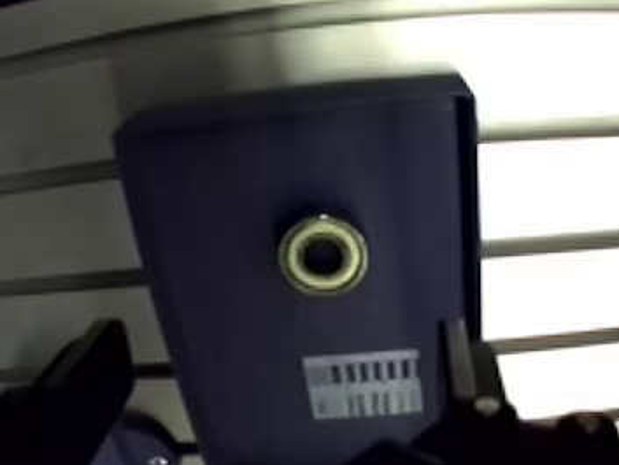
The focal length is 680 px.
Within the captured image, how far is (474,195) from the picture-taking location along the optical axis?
0.227 meters

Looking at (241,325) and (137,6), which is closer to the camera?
(137,6)

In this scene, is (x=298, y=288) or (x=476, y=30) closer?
(x=476, y=30)

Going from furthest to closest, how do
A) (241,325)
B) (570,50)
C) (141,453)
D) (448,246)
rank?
(141,453) > (241,325) > (448,246) > (570,50)

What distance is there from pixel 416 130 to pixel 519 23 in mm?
55

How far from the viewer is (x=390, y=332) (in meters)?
0.280

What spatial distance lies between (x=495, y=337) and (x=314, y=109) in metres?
0.131

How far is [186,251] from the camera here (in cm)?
27.2

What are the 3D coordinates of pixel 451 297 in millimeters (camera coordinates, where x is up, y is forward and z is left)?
(-26, 270, -58)

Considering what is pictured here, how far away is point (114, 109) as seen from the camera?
25.5 centimetres

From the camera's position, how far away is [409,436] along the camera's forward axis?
0.999 feet

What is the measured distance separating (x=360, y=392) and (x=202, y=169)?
12.1 cm

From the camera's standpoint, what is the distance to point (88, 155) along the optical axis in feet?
0.864

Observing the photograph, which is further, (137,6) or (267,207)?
(267,207)

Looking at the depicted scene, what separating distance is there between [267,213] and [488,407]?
0.155 metres

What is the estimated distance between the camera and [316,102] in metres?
0.226

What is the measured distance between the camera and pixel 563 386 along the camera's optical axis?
0.965 ft

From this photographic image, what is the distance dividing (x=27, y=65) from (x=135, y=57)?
51mm

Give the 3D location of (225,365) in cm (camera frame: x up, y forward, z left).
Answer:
(-5.9, 29.5, 3.8)

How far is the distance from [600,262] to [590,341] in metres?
0.043

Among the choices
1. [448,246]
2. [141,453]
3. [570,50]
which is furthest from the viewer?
[141,453]

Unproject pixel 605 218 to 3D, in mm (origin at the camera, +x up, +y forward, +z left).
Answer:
(6, 256, -121)

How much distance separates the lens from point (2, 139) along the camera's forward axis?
10.35 inches
